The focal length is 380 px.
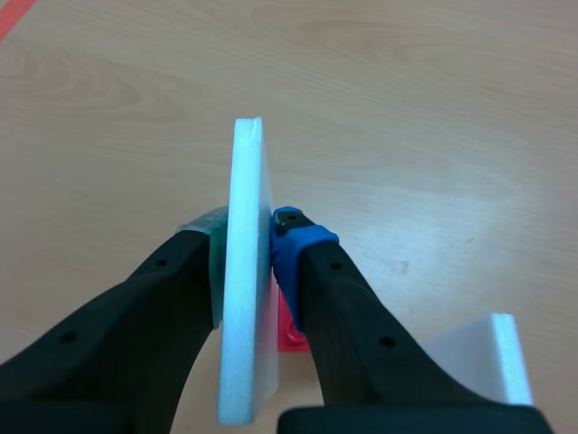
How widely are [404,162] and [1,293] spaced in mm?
240

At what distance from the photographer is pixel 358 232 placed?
217 mm

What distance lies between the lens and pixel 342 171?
0.765ft

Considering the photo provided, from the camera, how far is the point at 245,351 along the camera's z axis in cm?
8.3

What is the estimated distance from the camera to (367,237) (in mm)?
216

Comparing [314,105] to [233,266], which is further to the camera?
[314,105]

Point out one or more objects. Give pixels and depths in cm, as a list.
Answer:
- held card (245,300): 8.7 cm

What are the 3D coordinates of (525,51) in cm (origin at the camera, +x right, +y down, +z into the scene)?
(17.7, -12.4, 27.6)

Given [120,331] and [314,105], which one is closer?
[120,331]

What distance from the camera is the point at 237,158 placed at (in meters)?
0.098

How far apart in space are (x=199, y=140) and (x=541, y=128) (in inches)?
8.88

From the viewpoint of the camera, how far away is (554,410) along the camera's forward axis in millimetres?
179

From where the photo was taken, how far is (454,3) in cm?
29.7

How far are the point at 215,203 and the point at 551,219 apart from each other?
0.649 ft

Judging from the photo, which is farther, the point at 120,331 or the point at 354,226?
the point at 354,226

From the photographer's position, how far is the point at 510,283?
20.4 cm

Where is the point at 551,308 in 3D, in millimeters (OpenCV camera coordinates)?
(140, 49, 199)

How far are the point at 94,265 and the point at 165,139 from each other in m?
0.087
